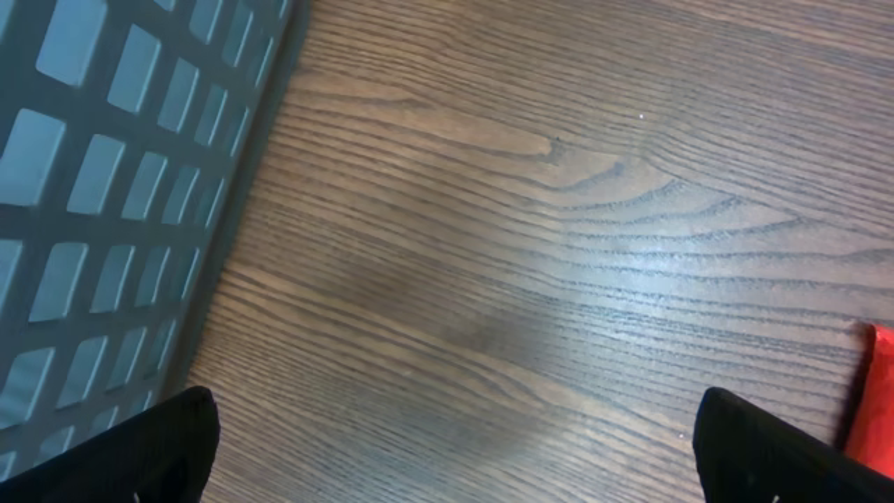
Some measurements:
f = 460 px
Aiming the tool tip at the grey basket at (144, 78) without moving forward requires 4 in to the left and 2 in up.
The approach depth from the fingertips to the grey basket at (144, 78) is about 4 in.
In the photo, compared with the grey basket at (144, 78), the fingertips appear lower.
